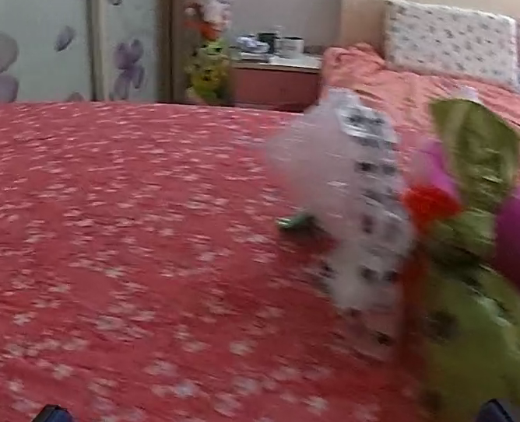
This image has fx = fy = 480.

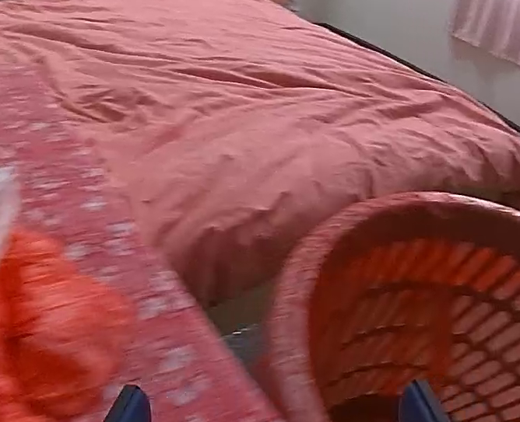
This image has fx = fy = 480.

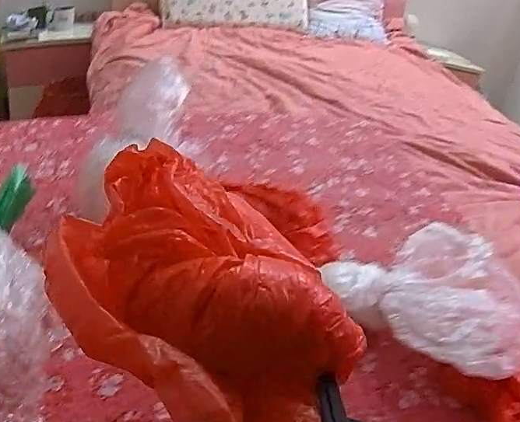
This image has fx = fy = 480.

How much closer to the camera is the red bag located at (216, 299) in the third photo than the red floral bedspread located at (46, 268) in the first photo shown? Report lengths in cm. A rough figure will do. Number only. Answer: 21
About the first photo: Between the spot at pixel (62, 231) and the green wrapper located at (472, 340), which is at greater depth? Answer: spot at pixel (62, 231)
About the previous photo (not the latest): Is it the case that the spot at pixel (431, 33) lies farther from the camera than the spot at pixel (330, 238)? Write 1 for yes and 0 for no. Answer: 1
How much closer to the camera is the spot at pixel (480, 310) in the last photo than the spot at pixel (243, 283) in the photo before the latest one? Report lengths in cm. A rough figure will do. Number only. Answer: 47
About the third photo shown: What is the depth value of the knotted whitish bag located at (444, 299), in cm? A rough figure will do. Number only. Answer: 23
